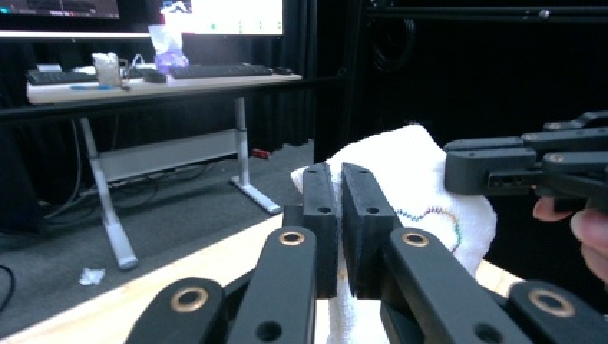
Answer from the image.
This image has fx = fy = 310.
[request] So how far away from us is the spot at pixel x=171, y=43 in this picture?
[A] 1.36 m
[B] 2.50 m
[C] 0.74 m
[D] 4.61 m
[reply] [A] 1.36 m
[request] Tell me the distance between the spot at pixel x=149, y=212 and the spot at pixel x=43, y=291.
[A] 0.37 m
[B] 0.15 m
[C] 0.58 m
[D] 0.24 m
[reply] [C] 0.58 m
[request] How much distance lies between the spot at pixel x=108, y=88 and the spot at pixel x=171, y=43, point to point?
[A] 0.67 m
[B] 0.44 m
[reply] [B] 0.44 m
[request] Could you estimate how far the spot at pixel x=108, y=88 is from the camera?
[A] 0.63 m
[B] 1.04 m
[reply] [B] 1.04 m
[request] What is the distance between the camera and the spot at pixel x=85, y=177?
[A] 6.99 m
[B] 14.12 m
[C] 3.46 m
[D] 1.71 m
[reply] [D] 1.71 m
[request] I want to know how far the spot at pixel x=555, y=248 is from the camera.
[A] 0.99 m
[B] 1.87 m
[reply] [A] 0.99 m
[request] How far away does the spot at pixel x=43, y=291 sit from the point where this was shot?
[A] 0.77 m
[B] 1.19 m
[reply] [B] 1.19 m
